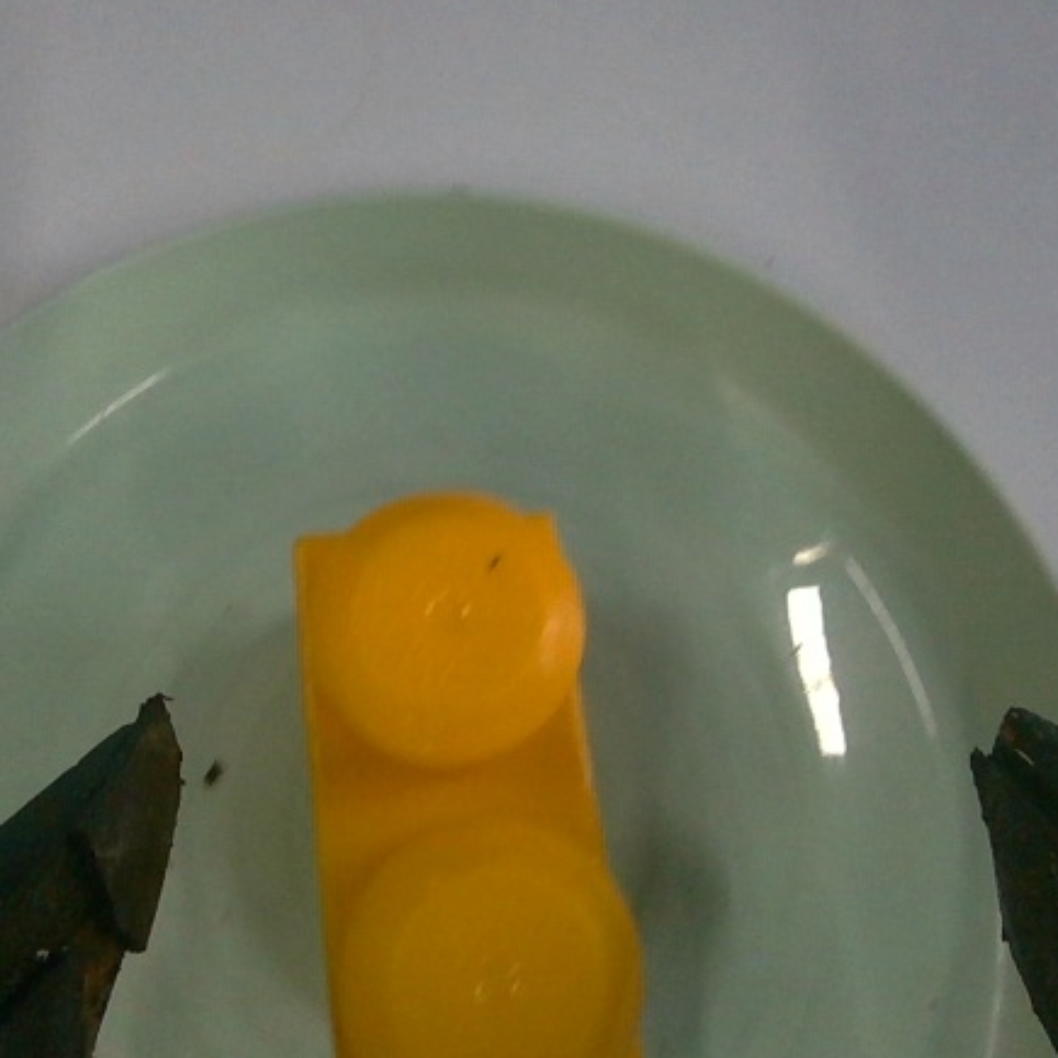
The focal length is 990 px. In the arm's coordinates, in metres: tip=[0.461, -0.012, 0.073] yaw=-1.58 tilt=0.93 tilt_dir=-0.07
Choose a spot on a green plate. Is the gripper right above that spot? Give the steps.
Green plate: at (52, 446)
Going straight down, the gripper lands at: (577, 769)
Offset right in the picture ≈ -0.068 m
Offset up in the picture ≈ 0.051 m
Picture right, in the arm's axes = (cos(yaw), sin(yaw)) = (cos(-1.58), sin(-1.58)) = (-0.009, -1.000)
Picture up, in the arm's axes = (-sin(yaw), cos(yaw)) = (1.000, -0.009)
Move = offset right × picture right + offset up × picture up = -0.068 × (-0.009, -1.000) + 0.051 × (1.000, -0.009) = (0.052, 0.068) m
New position = tip + move = (0.461, -0.012) + (0.052, 0.068) = (0.513, 0.056) m
Length of the move = √(0.052² + 0.068²) = 0.086 m
Lined up (within 0.02 m)? 0.086 ≥ 0.02, so no
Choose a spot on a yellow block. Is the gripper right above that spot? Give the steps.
Yellow block: at (460, 791)
Going straight down, the gripper lands at: (577, 769)
Offset right in the picture ≈ -0.012 m
Offset up in the picture ≈ -0.003 m
Picture right, in the arm's axes = (cos(yaw), sin(yaw)) = (cos(-1.58), sin(-1.58)) = (-0.009, -1.000)
Picture up, in the arm's axes = (-sin(yaw), cos(yaw)) = (1.000, -0.009)
Move = offset right × picture right + offset up × picture up = -0.012 × (-0.009, -1.000) + (-0.003) × (1.000, -0.009) = (-0.003, 0.012) m
New position = tip + move = (0.461, -0.012) + (-0.003, 0.012) = (0.458, 0.000) m
Length of the move = √((-0.003)² + 0.012²) = 0.012 m
Lined up (within 0.02 m)? 0.012 < 0.02, so yes
